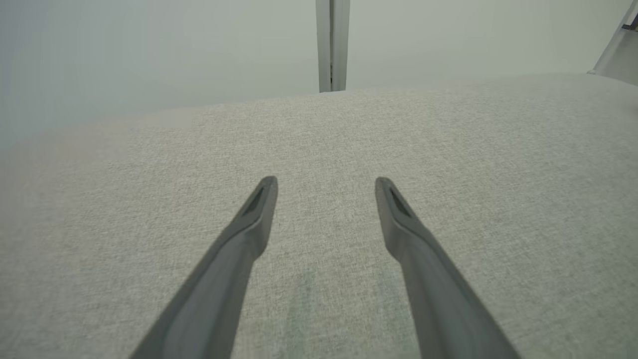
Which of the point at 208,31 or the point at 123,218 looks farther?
the point at 208,31

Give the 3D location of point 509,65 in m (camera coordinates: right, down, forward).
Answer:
(0.572, -0.319, 0.719)

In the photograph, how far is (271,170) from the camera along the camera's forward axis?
0.717 ft

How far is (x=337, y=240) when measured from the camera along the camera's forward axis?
0.539ft

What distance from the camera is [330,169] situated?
217 mm

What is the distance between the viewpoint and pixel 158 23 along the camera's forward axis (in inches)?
19.24

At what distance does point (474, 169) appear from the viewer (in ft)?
0.689

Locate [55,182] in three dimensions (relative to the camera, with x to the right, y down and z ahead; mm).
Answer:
(-255, 12, 219)

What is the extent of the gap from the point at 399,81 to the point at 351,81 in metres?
0.139

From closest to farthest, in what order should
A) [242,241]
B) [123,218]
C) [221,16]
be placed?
[242,241], [123,218], [221,16]

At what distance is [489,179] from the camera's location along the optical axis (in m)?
0.200

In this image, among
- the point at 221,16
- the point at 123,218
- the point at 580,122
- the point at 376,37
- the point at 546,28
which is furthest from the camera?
the point at 546,28

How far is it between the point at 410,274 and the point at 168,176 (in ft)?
0.723

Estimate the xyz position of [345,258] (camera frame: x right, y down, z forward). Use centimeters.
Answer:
(1.6, 5.6, 15.5)

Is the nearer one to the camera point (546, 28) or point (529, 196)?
point (529, 196)

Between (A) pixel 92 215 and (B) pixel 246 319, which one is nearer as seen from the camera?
(B) pixel 246 319

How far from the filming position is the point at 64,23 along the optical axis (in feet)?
1.460

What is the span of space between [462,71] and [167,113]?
2.485ft

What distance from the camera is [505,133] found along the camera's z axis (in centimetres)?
25.1

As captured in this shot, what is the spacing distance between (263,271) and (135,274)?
82 mm

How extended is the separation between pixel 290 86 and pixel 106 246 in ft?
1.803

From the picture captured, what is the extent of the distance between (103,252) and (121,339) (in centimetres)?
6.6

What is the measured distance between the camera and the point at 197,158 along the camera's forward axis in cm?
23.5
